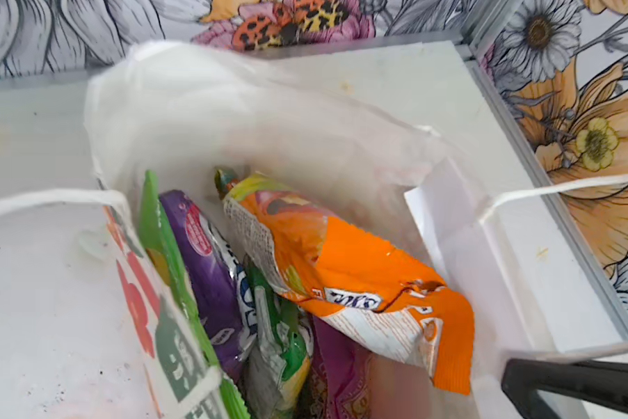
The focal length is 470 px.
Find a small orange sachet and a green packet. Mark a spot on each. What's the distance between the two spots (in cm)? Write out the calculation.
Small orange sachet: at (333, 269), depth: about 20.3 cm
Green packet: at (152, 225), depth: about 21.7 cm
Difference in the image plane: about 8.5 cm
Depth difference = 21.7 - 20.3 = 1.4 cm
Straight-line distance = sqrt(difference in the image plane^2 + depth difference^2) = sqrt(8.5^2 + 1.4^2) = 8.6 cm
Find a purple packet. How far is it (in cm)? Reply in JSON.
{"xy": [217, 277], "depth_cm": 26.0}
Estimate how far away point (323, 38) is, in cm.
62.3
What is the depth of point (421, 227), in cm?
24.0
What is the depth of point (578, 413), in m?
0.19
